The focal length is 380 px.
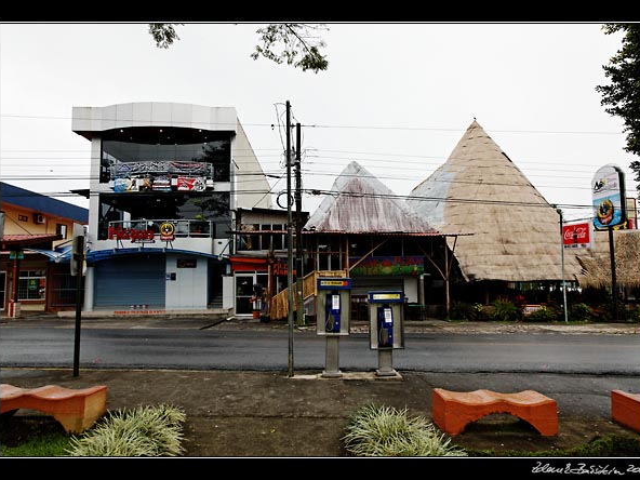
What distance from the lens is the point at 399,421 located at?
429 cm

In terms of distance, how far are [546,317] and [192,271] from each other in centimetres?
1966

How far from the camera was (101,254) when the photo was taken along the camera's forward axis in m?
22.6

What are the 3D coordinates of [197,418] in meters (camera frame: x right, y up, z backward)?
(-1.63, -2.37, -5.07)

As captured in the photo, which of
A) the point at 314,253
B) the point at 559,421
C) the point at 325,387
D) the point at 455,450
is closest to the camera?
the point at 455,450

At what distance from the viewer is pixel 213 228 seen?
24143 millimetres

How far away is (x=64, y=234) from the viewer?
110ft

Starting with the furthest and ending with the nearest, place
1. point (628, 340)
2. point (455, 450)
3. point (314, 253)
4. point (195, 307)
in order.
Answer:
1. point (195, 307)
2. point (314, 253)
3. point (628, 340)
4. point (455, 450)

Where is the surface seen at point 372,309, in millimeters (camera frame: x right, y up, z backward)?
(1009, -1338, -7297)

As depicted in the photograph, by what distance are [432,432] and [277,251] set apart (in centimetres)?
1735

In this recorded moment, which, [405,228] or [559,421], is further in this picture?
[405,228]

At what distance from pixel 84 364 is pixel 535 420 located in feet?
29.1

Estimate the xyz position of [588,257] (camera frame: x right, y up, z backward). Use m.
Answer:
(16.02, -1.06, -22.52)

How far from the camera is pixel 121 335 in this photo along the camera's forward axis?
13638 mm

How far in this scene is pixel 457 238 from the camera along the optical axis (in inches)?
932

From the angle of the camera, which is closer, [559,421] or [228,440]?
[228,440]

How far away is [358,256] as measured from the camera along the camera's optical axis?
2057 centimetres

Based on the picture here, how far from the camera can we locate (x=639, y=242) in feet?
77.1

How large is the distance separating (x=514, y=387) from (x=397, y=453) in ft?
14.3

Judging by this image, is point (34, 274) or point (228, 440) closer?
point (228, 440)

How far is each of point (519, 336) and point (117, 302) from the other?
21.8m

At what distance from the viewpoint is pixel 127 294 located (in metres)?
23.3

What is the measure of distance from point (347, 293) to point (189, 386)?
3.26 meters
